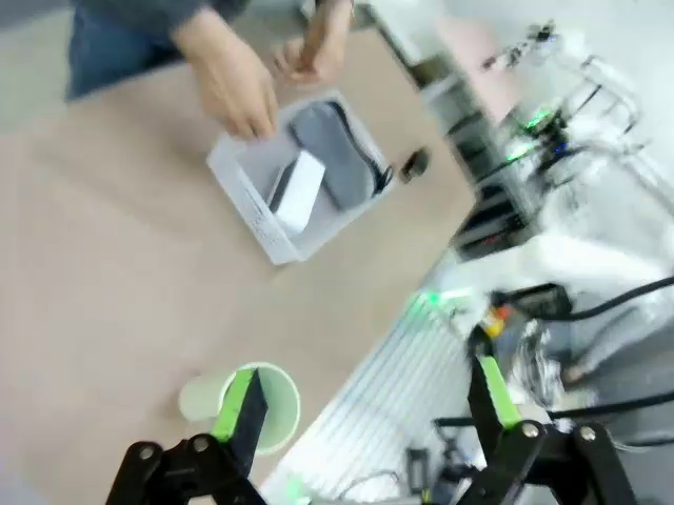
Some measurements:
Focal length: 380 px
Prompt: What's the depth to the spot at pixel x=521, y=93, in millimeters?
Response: about 2127 mm

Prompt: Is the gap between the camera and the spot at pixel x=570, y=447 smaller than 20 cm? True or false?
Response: true

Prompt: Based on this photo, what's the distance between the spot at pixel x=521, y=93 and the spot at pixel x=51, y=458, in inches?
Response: about 106.9 in

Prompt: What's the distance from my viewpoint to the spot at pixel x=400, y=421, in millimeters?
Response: about 854 mm

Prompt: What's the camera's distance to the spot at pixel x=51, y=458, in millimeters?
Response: about 302 mm

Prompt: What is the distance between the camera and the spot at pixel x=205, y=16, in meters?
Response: about 0.346 m

